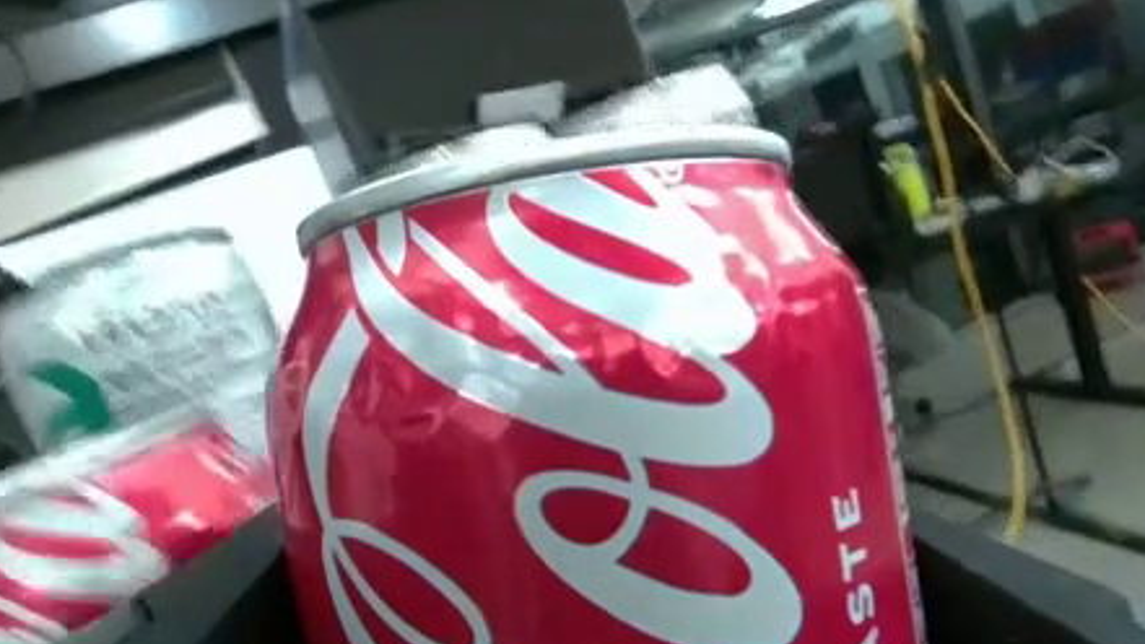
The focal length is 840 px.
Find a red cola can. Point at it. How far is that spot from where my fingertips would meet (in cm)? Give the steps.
Where the fingertips would meet: at (622, 524), depth ≈ 10.9 cm
Red cola can: at (601, 486), depth ≈ 6.5 cm
Ahead = object depth - fingertip depth = 6.5 - 10.9 = -4.4 cm
Right of the fingertips ≈ -0.6 cm
Down from the fingertips ≈ -1.0 cm
Straight-line distance = sqrt(ahead^2 + right^2 + down^2) = sqrt((-4.4)^2 + (-0.6)^2 + (-1.0)^2) = 4.6 cm
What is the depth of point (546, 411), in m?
0.066
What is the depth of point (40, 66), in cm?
296.9
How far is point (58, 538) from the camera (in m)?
0.107
